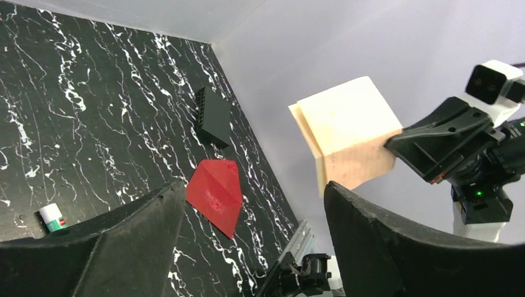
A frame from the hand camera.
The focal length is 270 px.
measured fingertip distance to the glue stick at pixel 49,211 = 35 cm
